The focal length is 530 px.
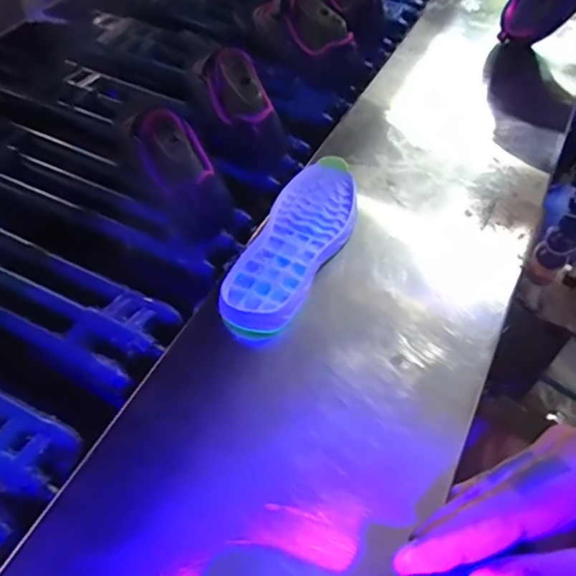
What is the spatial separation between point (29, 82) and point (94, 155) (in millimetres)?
194

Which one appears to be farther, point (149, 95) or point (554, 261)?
point (149, 95)

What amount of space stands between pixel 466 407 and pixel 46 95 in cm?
65.8

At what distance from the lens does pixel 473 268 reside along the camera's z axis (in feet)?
1.596

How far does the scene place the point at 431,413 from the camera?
410 mm

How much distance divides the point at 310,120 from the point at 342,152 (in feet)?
0.397

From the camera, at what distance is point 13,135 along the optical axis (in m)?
0.662

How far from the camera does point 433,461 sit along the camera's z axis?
389 millimetres

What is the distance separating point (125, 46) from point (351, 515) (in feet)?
2.319

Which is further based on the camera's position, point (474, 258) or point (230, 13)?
point (230, 13)

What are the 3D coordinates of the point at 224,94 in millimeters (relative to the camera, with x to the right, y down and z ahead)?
(-70, -214, 591)

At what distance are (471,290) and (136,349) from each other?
11.99 inches

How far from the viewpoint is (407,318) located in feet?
1.502

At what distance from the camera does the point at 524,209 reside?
537 mm

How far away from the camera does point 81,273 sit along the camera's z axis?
0.540 m

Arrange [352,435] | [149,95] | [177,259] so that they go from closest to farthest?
[352,435], [177,259], [149,95]

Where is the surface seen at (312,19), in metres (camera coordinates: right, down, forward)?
(0.030, -0.338, 0.673)

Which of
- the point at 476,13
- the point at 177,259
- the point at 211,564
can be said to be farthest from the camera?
the point at 476,13

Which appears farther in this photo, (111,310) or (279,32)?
(279,32)

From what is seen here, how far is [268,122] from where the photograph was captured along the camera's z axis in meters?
0.574

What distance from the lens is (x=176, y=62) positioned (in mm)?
758

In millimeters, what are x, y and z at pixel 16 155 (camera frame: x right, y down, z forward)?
(-327, -159, 642)

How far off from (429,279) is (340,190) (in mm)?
133
